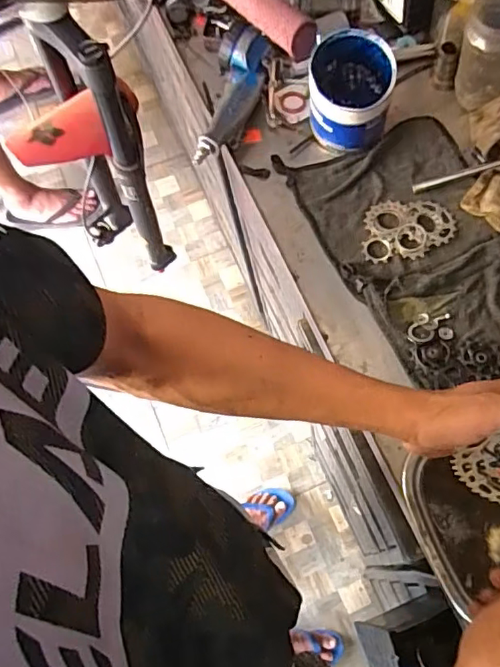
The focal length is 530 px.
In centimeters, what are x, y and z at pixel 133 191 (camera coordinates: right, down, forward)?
(-17.7, -22.0, 97.9)

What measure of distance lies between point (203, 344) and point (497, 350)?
14.43 inches

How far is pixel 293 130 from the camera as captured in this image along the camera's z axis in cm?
76.0

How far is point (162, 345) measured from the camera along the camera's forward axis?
0.414 meters

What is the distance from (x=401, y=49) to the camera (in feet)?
2.537

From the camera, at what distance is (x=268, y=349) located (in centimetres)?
41.7

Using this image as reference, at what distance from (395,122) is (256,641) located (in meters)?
0.664

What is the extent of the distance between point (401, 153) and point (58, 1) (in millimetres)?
437

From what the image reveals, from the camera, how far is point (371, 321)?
0.630 meters

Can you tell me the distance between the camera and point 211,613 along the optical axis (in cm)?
33.3

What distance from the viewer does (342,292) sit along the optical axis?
64.6 cm

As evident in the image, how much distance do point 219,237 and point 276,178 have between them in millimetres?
997

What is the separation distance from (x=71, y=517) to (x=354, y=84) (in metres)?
0.644

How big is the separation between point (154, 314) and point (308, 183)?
1.270ft

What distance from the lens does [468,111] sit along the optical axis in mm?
721

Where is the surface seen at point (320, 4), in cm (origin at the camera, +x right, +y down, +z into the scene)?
(11.1, -43.6, 80.2)

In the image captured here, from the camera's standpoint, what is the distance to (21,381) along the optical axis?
285 mm

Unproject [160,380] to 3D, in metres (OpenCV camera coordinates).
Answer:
(-0.062, 0.042, 0.423)
